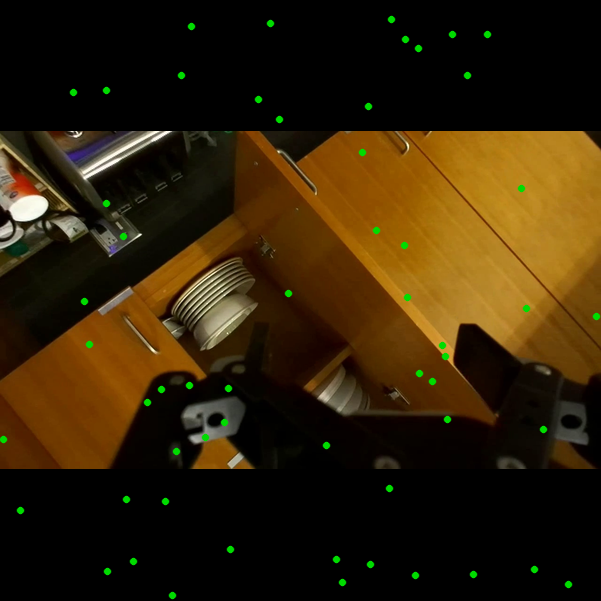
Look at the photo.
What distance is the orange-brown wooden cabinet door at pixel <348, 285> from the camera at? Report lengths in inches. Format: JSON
{"estimate_in": 22.9}
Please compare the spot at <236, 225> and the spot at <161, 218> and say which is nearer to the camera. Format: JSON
{"estimate": "spot at <236, 225>"}
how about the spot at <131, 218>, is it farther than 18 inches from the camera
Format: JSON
{"estimate": true}
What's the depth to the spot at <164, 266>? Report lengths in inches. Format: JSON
{"estimate_in": 29.5}
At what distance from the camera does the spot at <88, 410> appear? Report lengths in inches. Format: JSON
{"estimate_in": 27.0}
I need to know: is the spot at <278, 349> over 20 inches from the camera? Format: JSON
{"estimate": true}
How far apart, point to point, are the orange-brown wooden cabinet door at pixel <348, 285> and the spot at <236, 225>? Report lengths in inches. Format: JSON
{"estimate_in": 13.3}
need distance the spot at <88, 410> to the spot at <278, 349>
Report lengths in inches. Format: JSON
{"estimate_in": 17.1}
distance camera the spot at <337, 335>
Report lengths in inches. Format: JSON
{"estimate_in": 31.5}
